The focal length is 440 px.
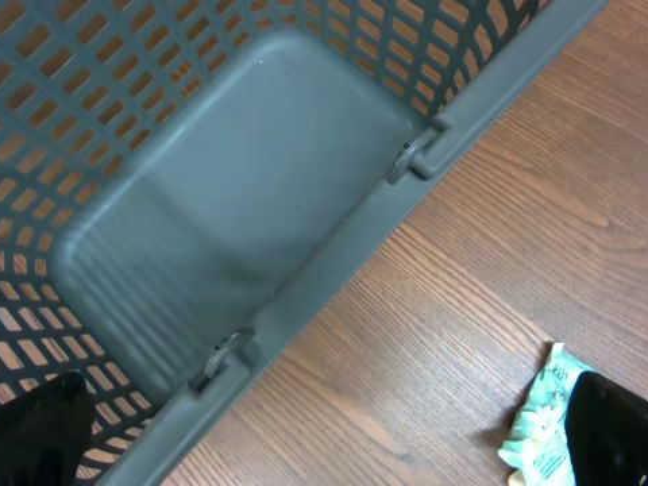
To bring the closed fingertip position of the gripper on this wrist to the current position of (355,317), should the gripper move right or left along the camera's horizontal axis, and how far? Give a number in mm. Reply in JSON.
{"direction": "right", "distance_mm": 34}

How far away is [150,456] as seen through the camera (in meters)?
0.14

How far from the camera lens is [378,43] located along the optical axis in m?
0.39

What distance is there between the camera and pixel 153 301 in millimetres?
416

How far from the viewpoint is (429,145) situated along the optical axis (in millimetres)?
153

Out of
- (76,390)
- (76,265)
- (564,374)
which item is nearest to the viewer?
(76,390)

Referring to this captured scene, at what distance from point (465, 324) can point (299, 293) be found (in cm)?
30.0

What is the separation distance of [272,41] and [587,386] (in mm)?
453

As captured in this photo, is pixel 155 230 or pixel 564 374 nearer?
pixel 564 374

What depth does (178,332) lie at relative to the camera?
1.336 feet

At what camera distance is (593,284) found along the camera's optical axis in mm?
407

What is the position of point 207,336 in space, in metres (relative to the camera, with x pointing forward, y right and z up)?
(0.405, -0.109, -0.087)

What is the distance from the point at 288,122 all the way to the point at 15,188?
0.822 feet

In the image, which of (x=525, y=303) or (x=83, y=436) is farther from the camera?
(x=525, y=303)

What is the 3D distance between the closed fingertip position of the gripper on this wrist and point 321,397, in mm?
329

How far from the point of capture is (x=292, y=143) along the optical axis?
0.44 metres

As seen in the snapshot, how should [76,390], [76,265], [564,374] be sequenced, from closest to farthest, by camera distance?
1. [76,390]
2. [564,374]
3. [76,265]

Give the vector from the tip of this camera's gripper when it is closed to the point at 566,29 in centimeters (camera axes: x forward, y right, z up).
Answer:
(6.2, 9.0, 11.0)

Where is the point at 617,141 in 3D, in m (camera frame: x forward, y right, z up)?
(0.434, 0.286, 0.099)

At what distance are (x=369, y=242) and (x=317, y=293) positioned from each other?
0.082ft

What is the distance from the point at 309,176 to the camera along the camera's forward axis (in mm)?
432

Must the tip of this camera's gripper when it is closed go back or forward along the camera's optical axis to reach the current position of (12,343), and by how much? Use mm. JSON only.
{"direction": "forward", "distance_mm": 209}

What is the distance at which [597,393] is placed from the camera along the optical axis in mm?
83

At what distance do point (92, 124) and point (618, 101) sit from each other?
0.50 metres

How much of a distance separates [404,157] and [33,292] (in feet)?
1.22

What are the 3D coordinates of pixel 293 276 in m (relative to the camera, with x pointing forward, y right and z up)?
(0.149, -0.010, -0.011)

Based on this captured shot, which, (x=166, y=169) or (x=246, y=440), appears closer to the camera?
(x=246, y=440)
